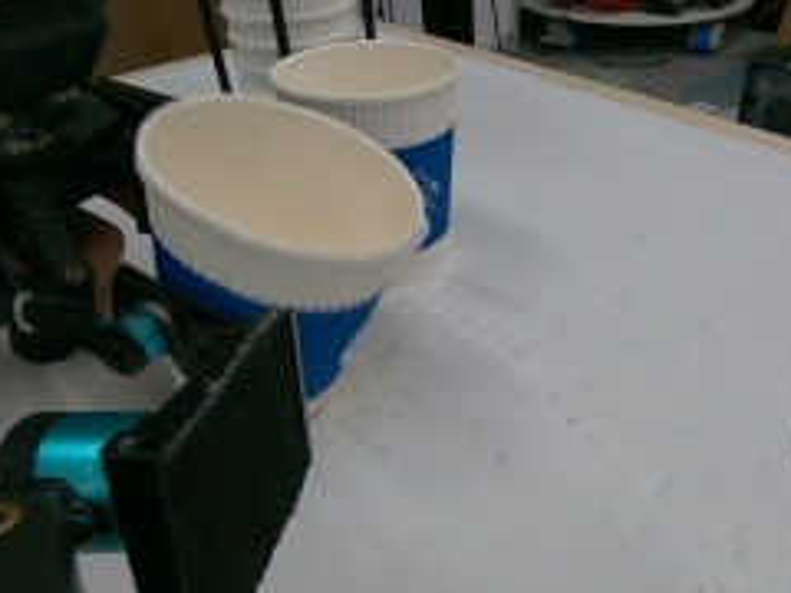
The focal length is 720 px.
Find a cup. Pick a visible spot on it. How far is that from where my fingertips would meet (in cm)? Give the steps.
Where the fingertips would meet: at (557, 432), depth ≈ 11.2 cm
Cup: at (285, 202), depth ≈ 21.8 cm
Ahead = object depth - fingertip depth = 21.8 - 11.2 = 10.6 cm
Right of the fingertips ≈ -7.4 cm
Down from the fingertips ≈ -6.4 cm
Distance = √(ahead² + right² + down²) = √(10.6² + (-7.4)² + (-6.4)²) = 14.4 cm
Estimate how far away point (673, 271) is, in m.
0.344
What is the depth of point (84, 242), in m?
0.241
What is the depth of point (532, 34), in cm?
292.1
